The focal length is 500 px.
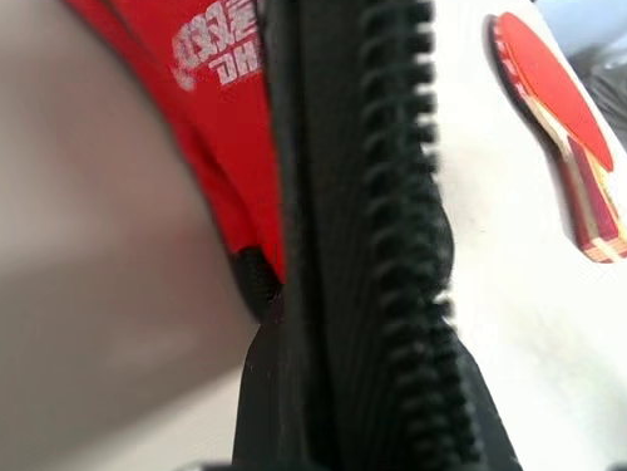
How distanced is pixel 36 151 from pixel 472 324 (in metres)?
0.17

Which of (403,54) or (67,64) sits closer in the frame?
(403,54)

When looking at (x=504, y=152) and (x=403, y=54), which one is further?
(x=504, y=152)

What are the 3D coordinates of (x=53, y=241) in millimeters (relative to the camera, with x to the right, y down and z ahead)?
(-59, 1, 110)

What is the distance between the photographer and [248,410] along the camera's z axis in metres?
0.08

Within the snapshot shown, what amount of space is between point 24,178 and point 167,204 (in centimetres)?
3.5

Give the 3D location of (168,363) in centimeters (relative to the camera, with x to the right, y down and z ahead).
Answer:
(-3.4, 3.0, 11.6)

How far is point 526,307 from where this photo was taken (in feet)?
0.79

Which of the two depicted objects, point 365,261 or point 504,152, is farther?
point 504,152

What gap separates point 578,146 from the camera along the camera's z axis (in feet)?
1.14

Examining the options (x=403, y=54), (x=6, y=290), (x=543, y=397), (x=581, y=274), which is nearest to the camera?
(x=403, y=54)

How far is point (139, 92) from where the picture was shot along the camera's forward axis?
14.2 cm

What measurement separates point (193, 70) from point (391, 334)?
0.09m

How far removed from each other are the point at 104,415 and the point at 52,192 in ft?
0.17

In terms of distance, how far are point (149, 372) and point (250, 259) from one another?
4.0 centimetres

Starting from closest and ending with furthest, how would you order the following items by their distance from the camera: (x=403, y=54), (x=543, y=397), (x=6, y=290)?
(x=403, y=54), (x=6, y=290), (x=543, y=397)

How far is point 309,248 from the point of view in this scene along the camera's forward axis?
0.220ft

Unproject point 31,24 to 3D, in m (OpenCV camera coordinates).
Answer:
(-0.076, -0.057, 0.129)

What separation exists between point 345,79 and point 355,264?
0.02 m

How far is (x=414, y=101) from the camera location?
62mm

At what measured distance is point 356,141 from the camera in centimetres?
6.1

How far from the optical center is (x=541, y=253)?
0.28 m

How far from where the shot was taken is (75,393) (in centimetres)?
10.0
